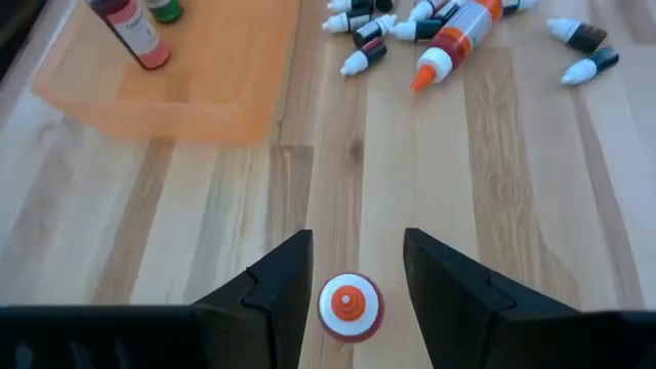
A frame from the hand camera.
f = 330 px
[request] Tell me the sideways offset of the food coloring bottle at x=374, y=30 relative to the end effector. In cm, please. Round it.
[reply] Right: 3 centimeters.
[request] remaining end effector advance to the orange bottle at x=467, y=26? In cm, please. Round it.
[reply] 22 centimeters.
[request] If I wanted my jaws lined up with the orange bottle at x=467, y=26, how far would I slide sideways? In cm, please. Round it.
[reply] Right: 11 centimeters.
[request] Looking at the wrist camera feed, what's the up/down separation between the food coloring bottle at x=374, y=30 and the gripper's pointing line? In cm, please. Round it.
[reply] Up: 9 centimeters.
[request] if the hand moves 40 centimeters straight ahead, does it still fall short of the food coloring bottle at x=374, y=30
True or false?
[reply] False.
